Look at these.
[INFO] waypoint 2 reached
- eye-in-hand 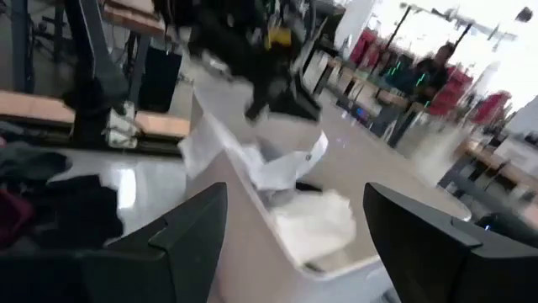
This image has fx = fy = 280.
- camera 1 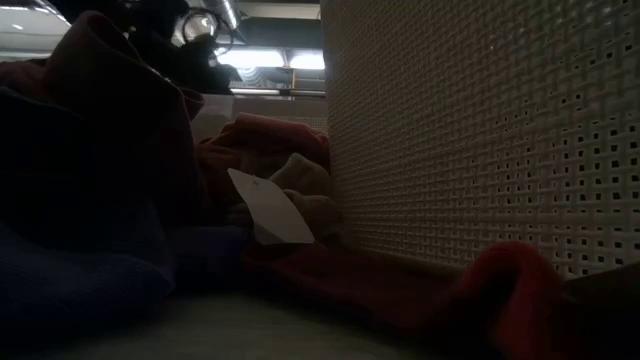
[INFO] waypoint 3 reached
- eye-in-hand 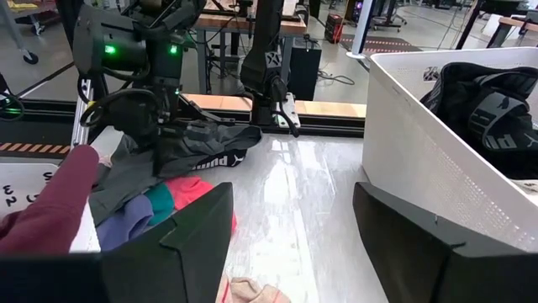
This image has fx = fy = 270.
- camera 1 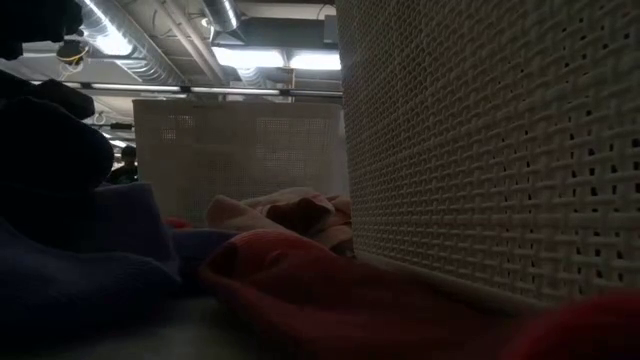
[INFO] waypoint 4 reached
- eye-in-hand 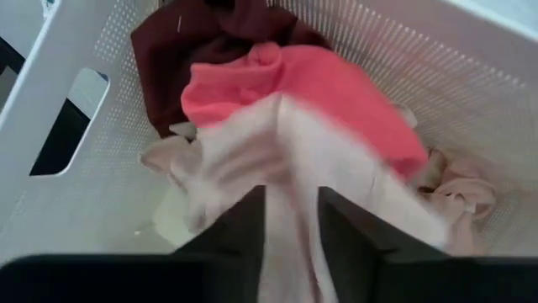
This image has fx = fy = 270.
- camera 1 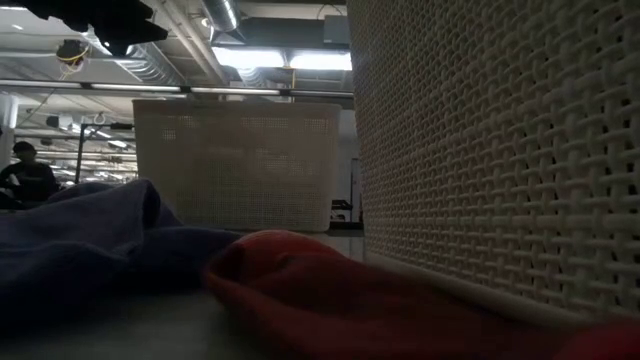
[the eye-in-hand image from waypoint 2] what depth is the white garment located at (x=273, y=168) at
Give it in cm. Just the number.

38.7

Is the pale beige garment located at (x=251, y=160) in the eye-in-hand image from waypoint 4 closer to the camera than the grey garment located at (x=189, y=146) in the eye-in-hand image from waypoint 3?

yes

